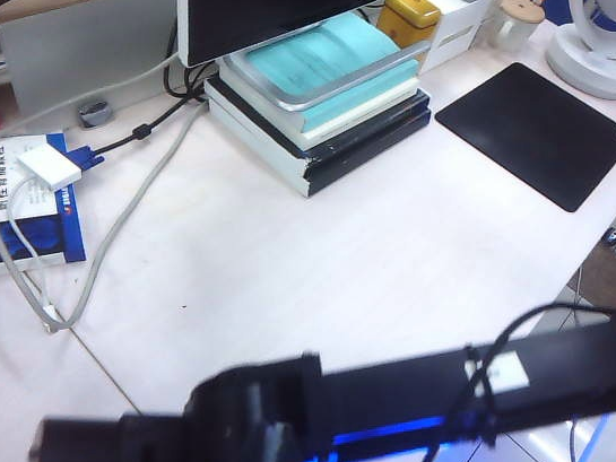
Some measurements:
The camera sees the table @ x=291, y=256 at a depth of 24.9 in.
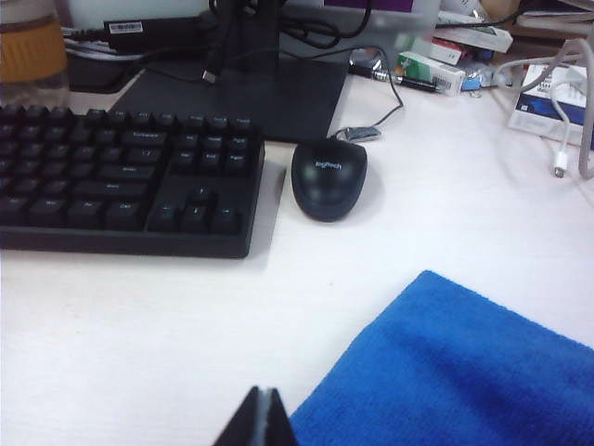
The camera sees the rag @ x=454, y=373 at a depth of 7.8 in.
